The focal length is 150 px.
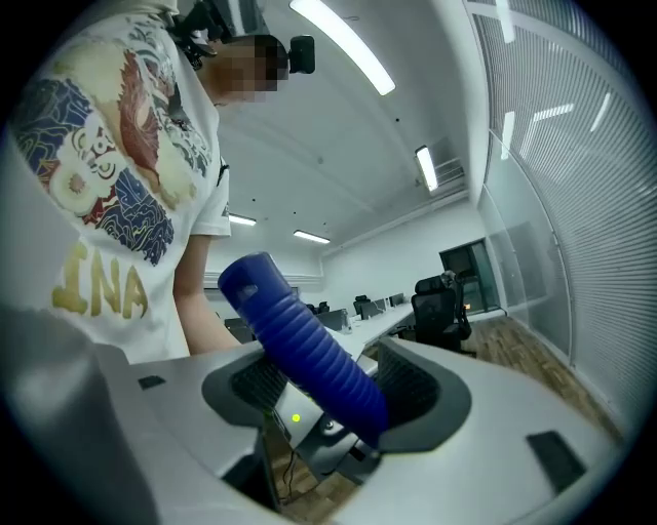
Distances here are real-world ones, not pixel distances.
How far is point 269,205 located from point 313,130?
6.585 feet

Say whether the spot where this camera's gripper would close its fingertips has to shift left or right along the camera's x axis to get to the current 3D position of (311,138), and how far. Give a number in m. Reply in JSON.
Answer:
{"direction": "left", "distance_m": 0.334}

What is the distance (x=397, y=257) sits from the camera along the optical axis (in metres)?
4.18

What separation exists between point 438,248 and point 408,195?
5.236 feet

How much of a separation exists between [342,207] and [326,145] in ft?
5.66

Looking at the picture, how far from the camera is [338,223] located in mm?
4460

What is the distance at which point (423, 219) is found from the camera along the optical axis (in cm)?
382.9

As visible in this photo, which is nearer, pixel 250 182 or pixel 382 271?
pixel 250 182

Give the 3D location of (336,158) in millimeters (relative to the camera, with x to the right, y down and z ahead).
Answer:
(81, -1961, 2586)

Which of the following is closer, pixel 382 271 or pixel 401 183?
pixel 401 183

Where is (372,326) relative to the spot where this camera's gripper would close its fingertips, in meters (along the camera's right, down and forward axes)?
(0.516, 0.762, 1.735)

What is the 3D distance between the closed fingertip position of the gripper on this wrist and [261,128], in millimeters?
2989

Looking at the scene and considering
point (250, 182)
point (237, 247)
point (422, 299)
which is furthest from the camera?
point (237, 247)

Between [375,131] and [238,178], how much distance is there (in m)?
2.72

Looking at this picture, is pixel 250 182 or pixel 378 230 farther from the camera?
pixel 378 230

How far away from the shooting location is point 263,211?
360.5cm

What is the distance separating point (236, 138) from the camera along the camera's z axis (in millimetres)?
1891

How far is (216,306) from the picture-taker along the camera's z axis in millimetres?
3167

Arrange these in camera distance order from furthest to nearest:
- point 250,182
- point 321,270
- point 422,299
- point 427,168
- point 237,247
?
point 321,270, point 237,247, point 250,182, point 427,168, point 422,299

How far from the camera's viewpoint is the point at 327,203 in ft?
12.09

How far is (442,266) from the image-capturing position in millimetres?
3406

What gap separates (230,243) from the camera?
3671 millimetres

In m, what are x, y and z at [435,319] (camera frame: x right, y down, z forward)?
(1.143, 0.629, 1.459)

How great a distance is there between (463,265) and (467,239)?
64.4cm

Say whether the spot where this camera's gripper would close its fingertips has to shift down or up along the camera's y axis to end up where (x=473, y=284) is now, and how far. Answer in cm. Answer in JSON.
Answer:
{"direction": "down", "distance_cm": 49.3}

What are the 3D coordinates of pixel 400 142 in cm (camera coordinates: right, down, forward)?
(128.1, -224.3, 230.2)

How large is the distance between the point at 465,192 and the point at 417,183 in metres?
1.22
